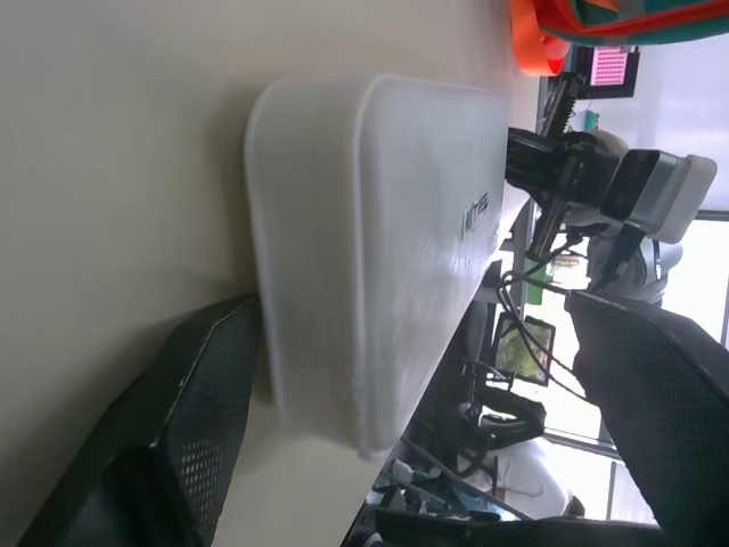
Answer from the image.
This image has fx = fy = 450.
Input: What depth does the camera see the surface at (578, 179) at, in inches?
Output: 11.4 inches.
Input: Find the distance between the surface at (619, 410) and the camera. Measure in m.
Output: 0.082 metres.
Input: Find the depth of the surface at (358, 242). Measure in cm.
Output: 7.7 centimetres.
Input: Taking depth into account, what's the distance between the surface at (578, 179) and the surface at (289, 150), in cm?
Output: 26.5 centimetres.
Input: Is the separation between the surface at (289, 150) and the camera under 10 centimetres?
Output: Yes.
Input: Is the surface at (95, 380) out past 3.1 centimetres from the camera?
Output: Yes.
